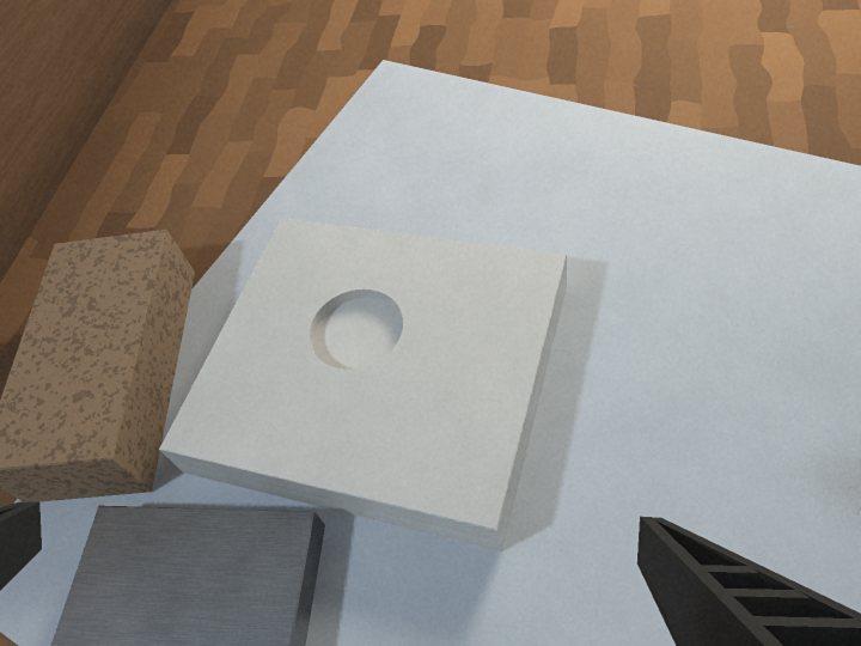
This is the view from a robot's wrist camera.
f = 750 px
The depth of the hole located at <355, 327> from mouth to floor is 8 millimetres.
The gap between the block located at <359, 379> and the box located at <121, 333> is 16 millimetres.
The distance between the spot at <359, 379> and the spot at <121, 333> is 136 millimetres.
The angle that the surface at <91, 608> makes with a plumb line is 90 deg.
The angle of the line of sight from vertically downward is 36 deg.
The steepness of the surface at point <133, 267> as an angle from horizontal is 0 deg.
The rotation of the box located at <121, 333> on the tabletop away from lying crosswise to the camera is 88 deg.
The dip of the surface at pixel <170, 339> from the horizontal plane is 90 deg.
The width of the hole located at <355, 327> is 51 millimetres.
